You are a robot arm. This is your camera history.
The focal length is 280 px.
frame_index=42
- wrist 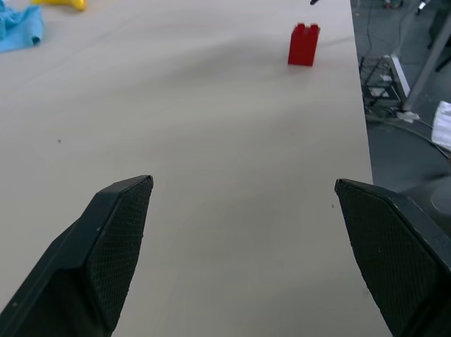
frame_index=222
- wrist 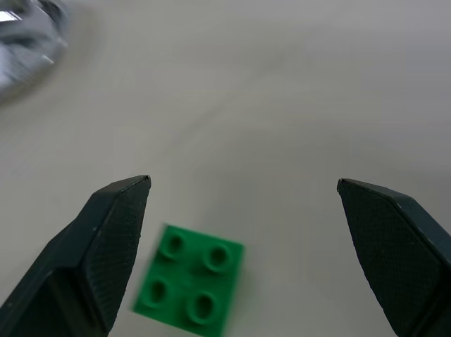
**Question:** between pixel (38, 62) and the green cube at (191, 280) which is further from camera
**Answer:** pixel (38, 62)

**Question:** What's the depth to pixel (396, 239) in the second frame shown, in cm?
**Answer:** approx. 6.9 centimetres

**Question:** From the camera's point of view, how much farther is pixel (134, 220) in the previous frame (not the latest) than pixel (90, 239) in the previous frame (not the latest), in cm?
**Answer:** approx. 2.1 centimetres

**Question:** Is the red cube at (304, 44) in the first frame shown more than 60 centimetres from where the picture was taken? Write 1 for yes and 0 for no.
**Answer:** 0

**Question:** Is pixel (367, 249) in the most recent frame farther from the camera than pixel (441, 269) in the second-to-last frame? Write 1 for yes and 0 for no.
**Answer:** 1

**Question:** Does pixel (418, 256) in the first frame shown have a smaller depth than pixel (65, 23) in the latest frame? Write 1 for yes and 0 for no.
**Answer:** 1

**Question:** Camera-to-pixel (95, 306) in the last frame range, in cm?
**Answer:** approx. 6.1 centimetres

